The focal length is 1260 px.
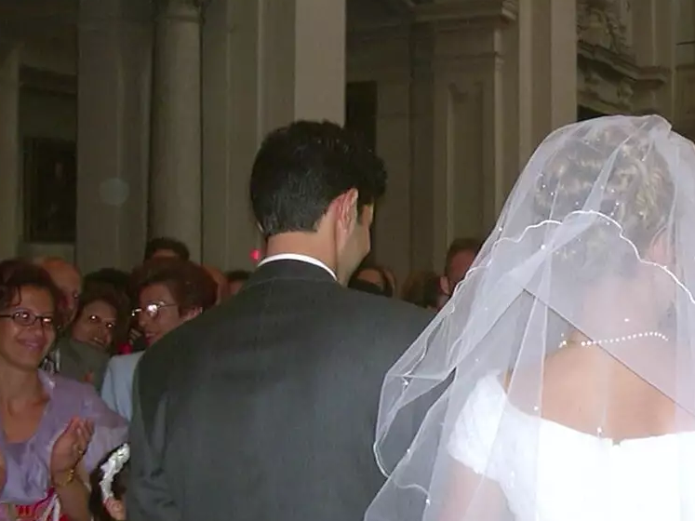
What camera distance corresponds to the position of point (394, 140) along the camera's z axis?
1299 cm

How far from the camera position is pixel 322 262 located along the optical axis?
2.31m

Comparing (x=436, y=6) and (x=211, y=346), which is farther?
(x=436, y=6)

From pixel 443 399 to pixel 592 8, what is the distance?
13118 millimetres

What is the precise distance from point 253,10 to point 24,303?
5577mm

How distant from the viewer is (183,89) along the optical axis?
863cm

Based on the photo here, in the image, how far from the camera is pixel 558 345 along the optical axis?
197 centimetres

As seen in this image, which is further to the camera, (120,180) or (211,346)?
(120,180)

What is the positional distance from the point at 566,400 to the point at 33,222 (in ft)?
36.2

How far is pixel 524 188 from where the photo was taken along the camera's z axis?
6.94 feet

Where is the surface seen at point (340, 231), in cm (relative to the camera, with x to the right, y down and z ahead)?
(-1, -5, 233)

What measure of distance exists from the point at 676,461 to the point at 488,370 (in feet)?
1.11

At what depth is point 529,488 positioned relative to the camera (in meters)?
1.93

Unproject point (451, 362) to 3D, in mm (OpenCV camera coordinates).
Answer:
(171, 167, 2057)

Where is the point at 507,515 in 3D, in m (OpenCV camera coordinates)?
(0.25, 0.40, 1.98)

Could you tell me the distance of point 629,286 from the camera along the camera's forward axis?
1929mm

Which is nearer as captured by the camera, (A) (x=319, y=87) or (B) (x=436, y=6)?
(A) (x=319, y=87)

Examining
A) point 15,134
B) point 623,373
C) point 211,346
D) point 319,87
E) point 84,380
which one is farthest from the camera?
point 15,134

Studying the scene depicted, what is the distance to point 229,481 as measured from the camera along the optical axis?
2.23 meters

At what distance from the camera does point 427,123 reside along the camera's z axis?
41.3ft

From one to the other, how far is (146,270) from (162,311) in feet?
0.99

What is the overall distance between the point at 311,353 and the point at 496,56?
10054mm

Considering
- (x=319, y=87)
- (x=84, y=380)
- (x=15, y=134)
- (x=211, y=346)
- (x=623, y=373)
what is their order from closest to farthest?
1. (x=623, y=373)
2. (x=211, y=346)
3. (x=84, y=380)
4. (x=319, y=87)
5. (x=15, y=134)
